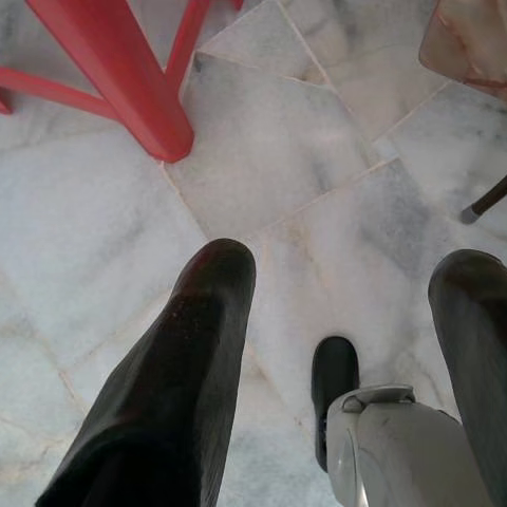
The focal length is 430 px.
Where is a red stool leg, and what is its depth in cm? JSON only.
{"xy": [100, 34], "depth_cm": 42.3}
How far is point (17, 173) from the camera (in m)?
0.670
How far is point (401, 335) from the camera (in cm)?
65.8
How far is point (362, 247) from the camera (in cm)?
67.4
